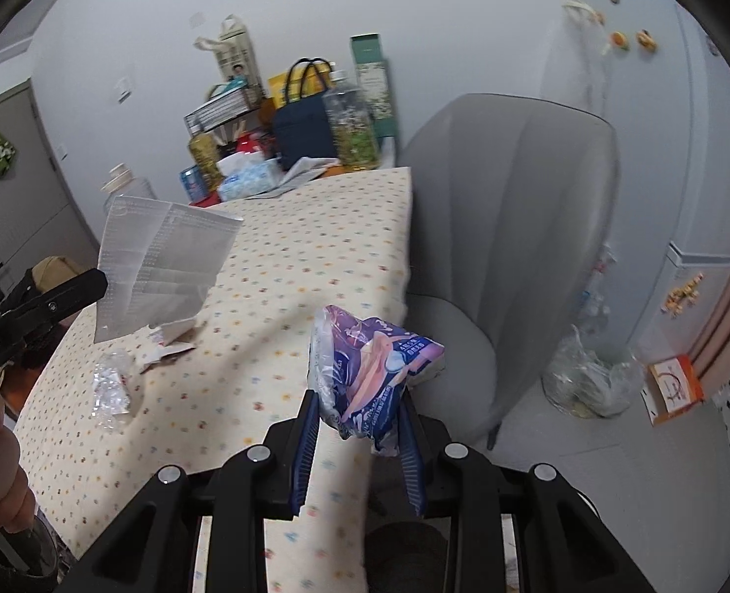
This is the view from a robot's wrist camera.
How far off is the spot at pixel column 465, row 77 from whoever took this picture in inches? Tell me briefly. Roughly 29.5 inches.
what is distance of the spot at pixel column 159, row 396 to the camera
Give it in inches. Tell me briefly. The camera is 9.8 inches from the spot at pixel column 159, row 396.
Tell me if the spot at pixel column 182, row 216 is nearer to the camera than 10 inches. yes
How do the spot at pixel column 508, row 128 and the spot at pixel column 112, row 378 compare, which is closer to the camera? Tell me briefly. I'd say the spot at pixel column 112, row 378.
